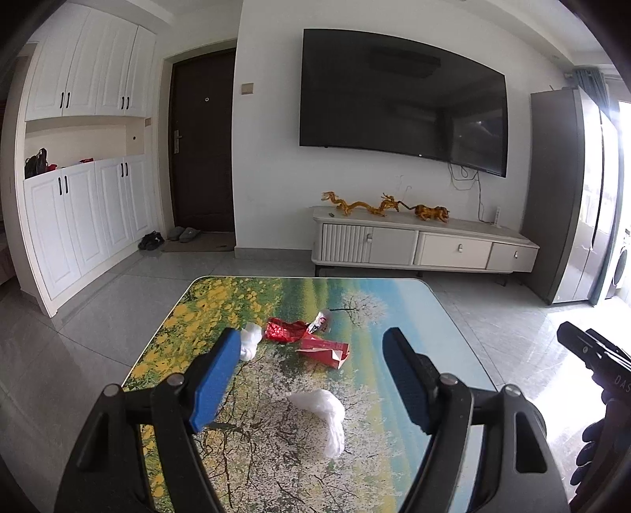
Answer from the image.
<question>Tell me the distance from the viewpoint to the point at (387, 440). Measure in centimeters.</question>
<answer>Roughly 22.6 cm</answer>
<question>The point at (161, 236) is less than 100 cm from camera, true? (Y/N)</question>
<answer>N</answer>
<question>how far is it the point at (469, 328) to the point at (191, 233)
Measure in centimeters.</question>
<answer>Roughly 239.8 cm</answer>
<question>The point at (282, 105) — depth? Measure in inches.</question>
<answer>Roughly 52.8 in</answer>
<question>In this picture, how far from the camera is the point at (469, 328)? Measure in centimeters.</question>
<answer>Roughly 109.3 cm</answer>
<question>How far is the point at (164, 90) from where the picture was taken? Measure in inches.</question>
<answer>Roughly 65.5 in</answer>
